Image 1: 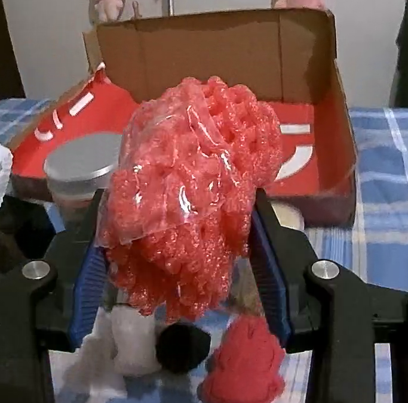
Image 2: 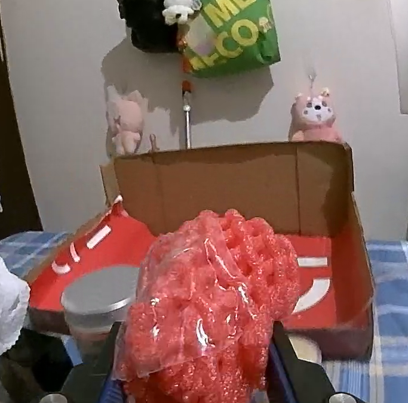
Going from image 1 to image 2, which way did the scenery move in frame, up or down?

down

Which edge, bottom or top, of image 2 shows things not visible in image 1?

top

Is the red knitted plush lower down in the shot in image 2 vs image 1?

yes

